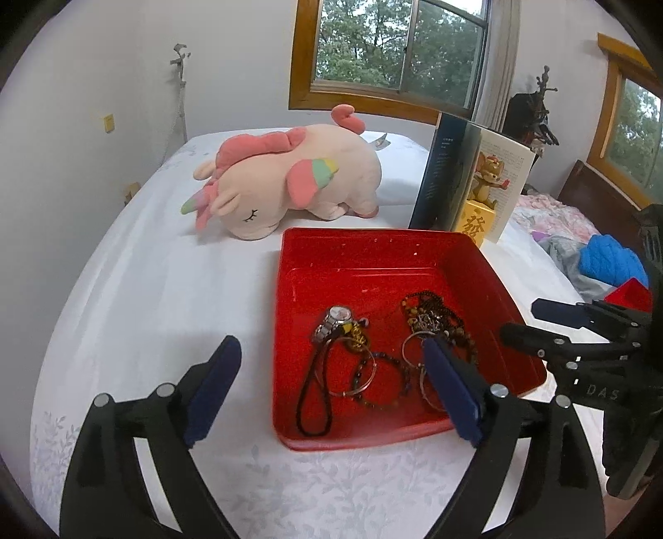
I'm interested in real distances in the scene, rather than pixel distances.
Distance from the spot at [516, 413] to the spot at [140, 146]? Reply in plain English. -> The real-world distance between the spot at [140, 146] and the spot at [516, 413] is approximately 182 centimetres.
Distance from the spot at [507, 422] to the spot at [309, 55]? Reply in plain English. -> The real-world distance between the spot at [309, 55] and the spot at [507, 422] is approximately 185 centimetres.
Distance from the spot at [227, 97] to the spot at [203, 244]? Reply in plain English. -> The real-world distance between the spot at [203, 244] and the spot at [227, 97] is approximately 147 centimetres.
